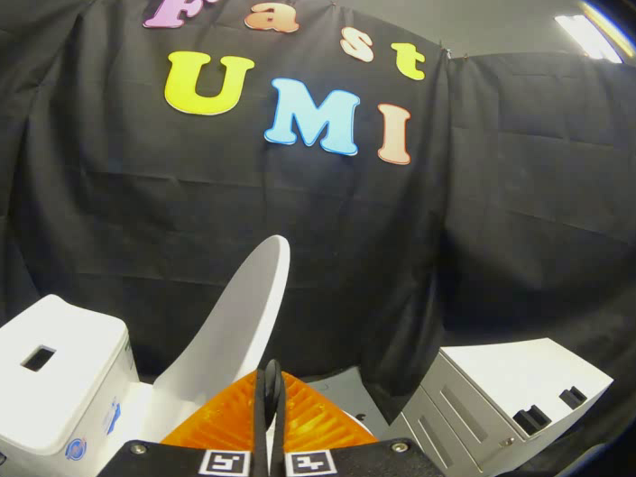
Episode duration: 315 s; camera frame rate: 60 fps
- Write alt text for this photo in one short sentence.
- A gripper with orange fingers points toward white furniture in front of a black cloth with colorful letters on it.
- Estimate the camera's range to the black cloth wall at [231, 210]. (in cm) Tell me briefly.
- Maybe 102.2 centimeters.
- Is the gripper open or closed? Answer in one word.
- Closed
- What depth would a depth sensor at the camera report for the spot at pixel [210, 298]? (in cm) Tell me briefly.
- Approximately 102.7 centimeters.
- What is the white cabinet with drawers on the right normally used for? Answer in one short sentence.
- It is normally used for storing things in its drawers.
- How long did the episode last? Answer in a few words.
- 315 seconds
